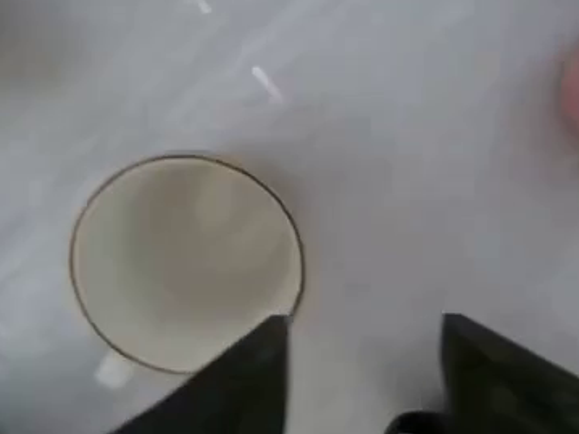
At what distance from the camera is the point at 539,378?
7.0 centimetres

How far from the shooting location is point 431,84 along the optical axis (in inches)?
12.11

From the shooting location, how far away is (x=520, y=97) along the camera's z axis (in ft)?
1.008

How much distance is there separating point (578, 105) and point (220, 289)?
0.781ft

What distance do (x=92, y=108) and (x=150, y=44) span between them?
5.1 cm

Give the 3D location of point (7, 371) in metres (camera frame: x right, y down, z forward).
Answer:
(-0.184, 0.102, 0.348)

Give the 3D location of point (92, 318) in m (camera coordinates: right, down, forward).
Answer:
(-0.126, 0.066, 0.341)

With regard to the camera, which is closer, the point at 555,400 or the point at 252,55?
the point at 555,400

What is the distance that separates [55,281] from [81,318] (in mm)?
28

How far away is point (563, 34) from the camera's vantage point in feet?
0.983

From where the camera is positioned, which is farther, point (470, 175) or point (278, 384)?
point (470, 175)

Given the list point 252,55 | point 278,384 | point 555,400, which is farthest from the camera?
point 252,55

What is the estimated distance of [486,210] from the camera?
0.321 metres

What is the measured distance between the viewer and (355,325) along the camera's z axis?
33.7 centimetres

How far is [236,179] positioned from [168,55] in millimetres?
80

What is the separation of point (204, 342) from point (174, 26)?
0.193m

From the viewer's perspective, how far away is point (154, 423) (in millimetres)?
61

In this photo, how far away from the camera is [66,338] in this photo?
343 millimetres

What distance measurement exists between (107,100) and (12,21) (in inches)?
2.58

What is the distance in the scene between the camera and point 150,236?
33.0 centimetres

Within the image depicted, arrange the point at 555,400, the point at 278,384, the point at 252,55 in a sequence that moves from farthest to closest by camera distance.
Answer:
the point at 252,55, the point at 278,384, the point at 555,400

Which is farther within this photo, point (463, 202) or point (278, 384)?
point (463, 202)

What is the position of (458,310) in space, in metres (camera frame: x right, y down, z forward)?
(0.111, 0.062, 0.334)
